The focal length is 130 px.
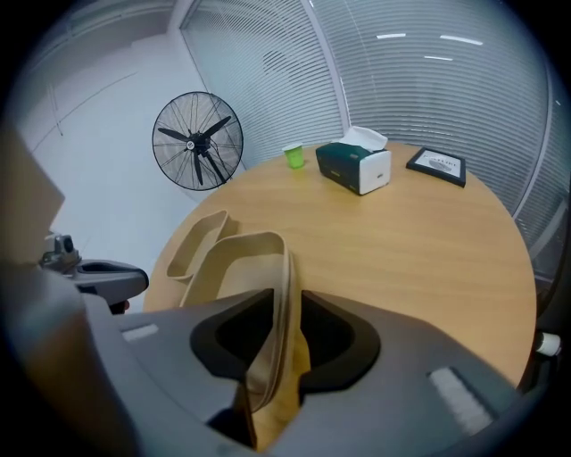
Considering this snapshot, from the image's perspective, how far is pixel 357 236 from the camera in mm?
181

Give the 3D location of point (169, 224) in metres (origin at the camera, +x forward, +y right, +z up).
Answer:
(1.108, -1.187, 0.015)

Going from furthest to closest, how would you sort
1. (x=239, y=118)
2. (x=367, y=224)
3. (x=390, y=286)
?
(x=239, y=118) → (x=367, y=224) → (x=390, y=286)

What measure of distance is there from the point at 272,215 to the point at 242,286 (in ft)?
0.56

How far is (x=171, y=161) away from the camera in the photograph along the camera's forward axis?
0.82 meters

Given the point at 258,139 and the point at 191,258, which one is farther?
the point at 258,139

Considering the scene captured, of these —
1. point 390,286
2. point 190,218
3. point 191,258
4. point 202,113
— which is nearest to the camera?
point 390,286

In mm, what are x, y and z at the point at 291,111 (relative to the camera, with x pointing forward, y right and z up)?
(679, 23, 704)

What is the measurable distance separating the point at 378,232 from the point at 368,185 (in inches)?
4.13

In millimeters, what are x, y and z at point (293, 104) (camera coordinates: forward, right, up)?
(641, 38, 719)

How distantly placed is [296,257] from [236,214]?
22.8 cm

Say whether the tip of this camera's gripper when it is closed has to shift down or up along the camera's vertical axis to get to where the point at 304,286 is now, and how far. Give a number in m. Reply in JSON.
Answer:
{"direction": "down", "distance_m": 0.021}

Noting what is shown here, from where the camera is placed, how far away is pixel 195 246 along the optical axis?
0.28 meters

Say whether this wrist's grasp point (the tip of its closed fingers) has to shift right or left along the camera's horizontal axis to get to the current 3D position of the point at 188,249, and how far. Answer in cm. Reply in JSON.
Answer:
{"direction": "left", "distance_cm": 21.3}

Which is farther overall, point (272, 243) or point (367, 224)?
point (367, 224)

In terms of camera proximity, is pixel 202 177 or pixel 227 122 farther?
pixel 202 177

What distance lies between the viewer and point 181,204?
1153 millimetres

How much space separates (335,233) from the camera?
0.655ft

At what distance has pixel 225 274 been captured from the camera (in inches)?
6.27

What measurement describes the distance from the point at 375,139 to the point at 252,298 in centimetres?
30.2

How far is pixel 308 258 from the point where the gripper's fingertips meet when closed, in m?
0.09

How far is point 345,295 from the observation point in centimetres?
13.2

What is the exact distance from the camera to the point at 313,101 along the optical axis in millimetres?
569

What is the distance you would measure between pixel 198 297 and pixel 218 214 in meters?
0.20

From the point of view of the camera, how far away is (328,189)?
29.3cm

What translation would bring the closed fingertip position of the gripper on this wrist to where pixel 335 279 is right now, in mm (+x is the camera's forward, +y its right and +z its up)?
(43, 64, -11)

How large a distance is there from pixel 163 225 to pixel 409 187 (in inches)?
66.98
